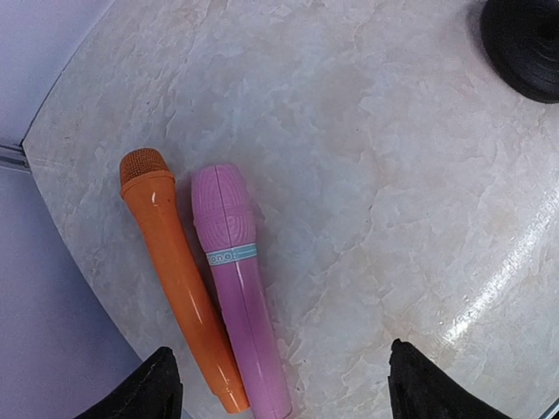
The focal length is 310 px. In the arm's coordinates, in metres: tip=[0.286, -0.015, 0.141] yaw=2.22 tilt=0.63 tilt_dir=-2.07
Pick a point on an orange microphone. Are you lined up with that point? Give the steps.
Orange microphone: at (148, 192)
Spot straight below the gripper: (335, 295)
Gap right in the image ≈ -0.135 m
Gap up in the image ≈ 0.081 m
Image right, in the arm's axes = (cos(yaw), sin(yaw)) = (cos(2.22), sin(2.22)) = (-0.605, 0.797)
Image up, in the arm's axes = (-sin(yaw), cos(yaw)) = (-0.797, -0.605)
Move = gap right × image right + gap up × image up = -0.135 × (-0.605, 0.797) + 0.081 × (-0.797, -0.605) = (0.017, -0.157) m
New position = tip + move = (0.286, -0.015) + (0.017, -0.157) = (0.303, -0.172) m
Length of the move = √(0.017² + (-0.157)²) = 0.158 m
Lined up (within 0.02 m)? 0.158 ≥ 0.02, so no
